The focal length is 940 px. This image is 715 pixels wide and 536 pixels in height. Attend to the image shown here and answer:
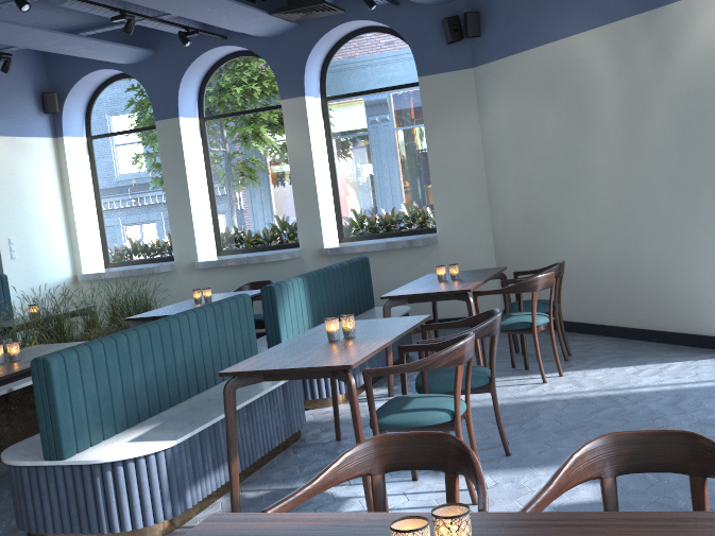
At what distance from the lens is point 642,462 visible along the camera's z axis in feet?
8.41

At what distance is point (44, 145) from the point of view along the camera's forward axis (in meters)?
11.2

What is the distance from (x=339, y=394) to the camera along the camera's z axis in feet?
22.8

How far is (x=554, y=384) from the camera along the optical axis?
6789 millimetres

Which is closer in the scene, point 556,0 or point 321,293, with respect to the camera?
point 321,293

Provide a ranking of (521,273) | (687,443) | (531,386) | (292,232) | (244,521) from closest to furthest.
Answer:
(244,521)
(687,443)
(531,386)
(521,273)
(292,232)

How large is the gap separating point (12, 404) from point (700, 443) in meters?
5.44

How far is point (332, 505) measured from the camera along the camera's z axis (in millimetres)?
4730

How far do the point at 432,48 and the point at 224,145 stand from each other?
2.91m

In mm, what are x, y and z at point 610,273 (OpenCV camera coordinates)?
(2218, 46, 8286)

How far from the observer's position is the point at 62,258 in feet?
37.3

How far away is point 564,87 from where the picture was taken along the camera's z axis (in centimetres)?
846

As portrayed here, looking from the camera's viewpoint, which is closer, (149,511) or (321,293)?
(149,511)

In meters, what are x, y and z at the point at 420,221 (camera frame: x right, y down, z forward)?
(0.70, -0.53, 10.59)

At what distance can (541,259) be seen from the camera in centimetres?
915

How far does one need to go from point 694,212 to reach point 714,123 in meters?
0.72

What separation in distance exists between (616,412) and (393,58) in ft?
19.0

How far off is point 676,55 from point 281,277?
16.7 ft

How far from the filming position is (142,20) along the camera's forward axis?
919 cm

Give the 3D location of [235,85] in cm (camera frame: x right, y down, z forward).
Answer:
(-145, -217, 1114)

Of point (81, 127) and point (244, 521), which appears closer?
point (244, 521)

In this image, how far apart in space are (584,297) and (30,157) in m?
6.53

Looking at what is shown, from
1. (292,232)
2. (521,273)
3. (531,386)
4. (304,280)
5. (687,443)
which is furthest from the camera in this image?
(292,232)
